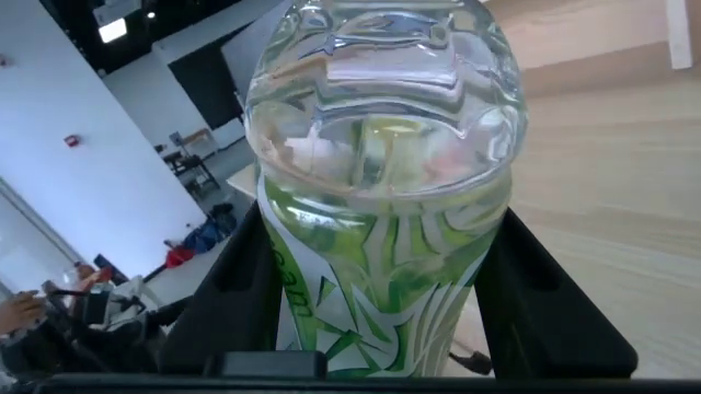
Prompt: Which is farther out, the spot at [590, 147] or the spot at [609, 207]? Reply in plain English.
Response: Looks like the spot at [590, 147].

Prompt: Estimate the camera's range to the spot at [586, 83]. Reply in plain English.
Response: Depth: 0.508m.

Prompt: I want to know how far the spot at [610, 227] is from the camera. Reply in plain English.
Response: 0.287m from the camera.

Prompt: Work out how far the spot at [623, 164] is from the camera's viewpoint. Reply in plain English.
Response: It's 0.336m away.

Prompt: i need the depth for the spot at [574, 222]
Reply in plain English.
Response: I'd say 0.309m.

